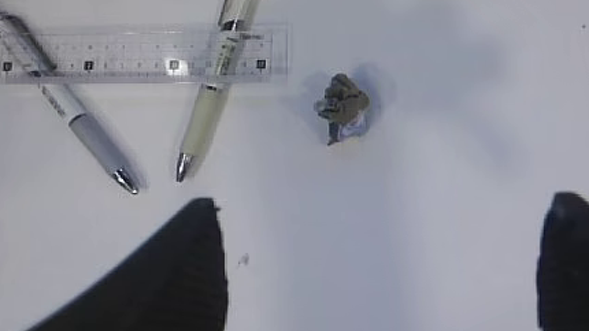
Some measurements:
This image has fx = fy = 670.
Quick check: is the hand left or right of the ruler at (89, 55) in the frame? right
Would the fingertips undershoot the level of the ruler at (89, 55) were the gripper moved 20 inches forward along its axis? no
